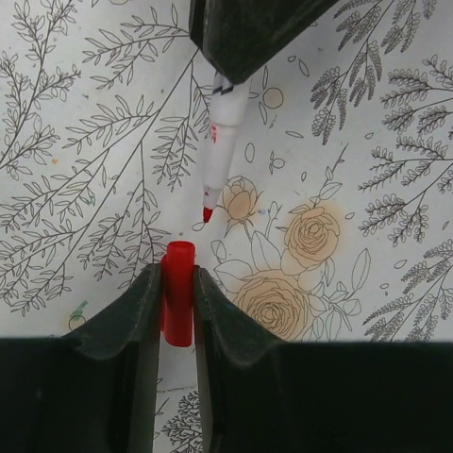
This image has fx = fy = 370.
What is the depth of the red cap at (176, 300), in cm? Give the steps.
True span ~ 4.2 cm
Edge pixels: (175, 345), (178, 241)
Span in the image = sqrt((178 - 175)**2 + (345 - 241)**2) = 104 px
Distance from the camera = focal length * true span / span in the image = 370 * 4.2 / 104 = 14.9 cm
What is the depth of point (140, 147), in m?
0.16
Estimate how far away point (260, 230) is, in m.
0.17
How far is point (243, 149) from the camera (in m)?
0.16
